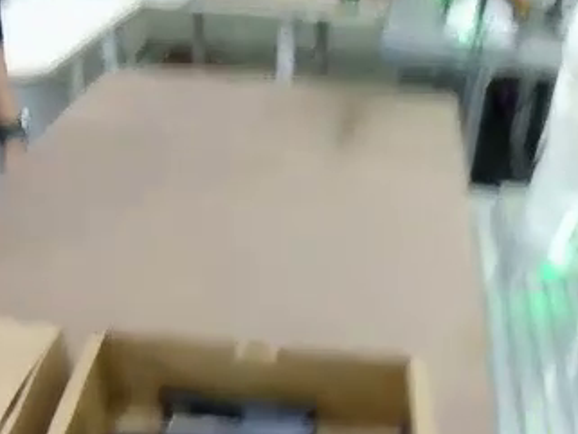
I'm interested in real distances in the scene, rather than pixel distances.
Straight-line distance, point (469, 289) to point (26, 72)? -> 38.0 inches
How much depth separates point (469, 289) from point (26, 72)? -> 22.2 inches
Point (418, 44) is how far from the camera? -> 75.4 inches
